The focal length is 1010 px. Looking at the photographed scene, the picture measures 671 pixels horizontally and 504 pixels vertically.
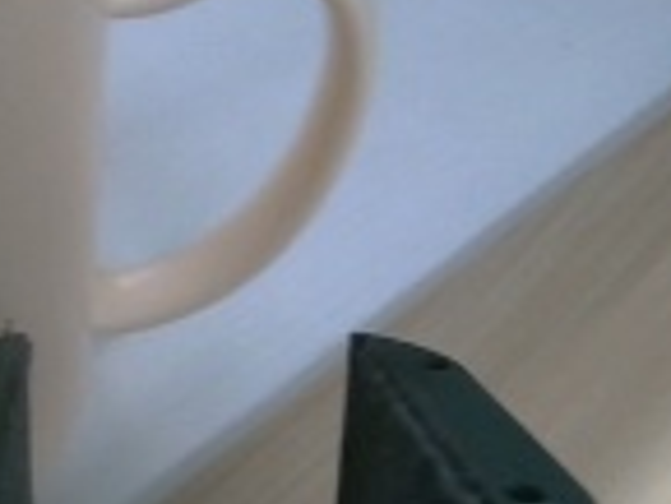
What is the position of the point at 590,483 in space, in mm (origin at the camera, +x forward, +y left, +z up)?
(191, -44, -42)

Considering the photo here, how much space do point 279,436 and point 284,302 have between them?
24mm

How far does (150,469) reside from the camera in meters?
0.152

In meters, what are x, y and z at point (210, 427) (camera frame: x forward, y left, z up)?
(0.160, 0.020, -0.028)

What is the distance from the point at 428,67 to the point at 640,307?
69mm

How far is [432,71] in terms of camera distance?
0.791 feet

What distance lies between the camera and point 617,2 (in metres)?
0.275

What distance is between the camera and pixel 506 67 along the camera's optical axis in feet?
0.812

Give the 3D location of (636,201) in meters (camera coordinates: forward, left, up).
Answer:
(0.250, -0.065, 0.011)

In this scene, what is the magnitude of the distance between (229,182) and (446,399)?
0.395 feet

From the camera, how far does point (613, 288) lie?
0.749 ft

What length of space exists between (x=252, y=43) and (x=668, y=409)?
0.379 ft

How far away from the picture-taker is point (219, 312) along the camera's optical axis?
0.581ft

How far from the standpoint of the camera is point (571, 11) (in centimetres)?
26.8

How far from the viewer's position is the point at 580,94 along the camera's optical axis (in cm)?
24.6

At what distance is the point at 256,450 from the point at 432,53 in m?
0.110

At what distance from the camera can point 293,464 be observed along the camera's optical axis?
0.581 feet
